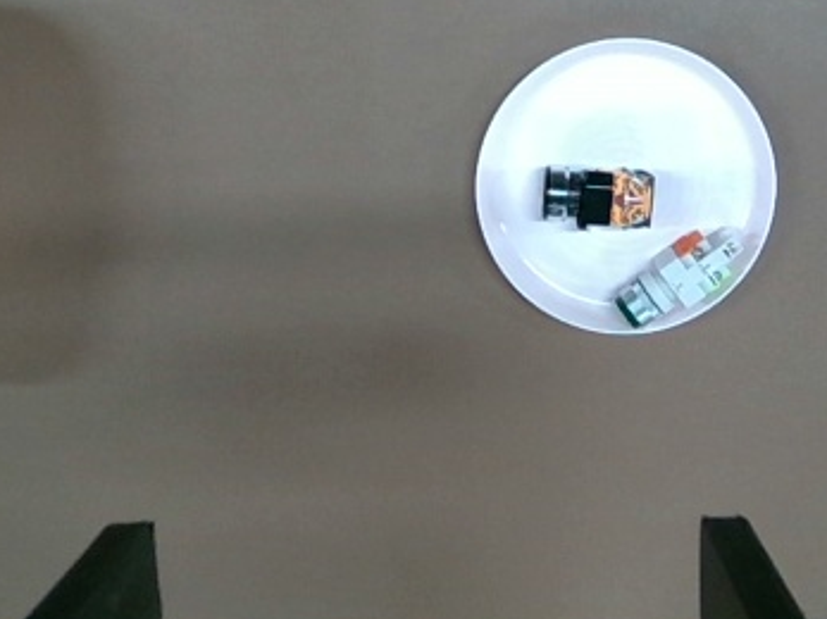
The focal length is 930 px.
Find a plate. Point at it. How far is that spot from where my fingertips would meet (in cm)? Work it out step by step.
Where the fingertips would meet: at (428, 536), depth: about 16.4 cm
Plate: at (639, 103), depth: about 57.8 cm
Ahead = object depth - fingertip depth = 57.8 - 16.4 = 41.4 cm
Right of the fingertips: about 10.5 cm
Down from the fingertips: about -12.1 cm
Total distance = sqrt(ahead^2 + right^2 + down^2) = sqrt(41.4^2 + 10.5^2 + (-12.1)^2) = 44.4 cm
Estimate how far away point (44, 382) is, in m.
0.63
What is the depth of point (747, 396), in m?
0.60
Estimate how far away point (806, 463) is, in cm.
60.4
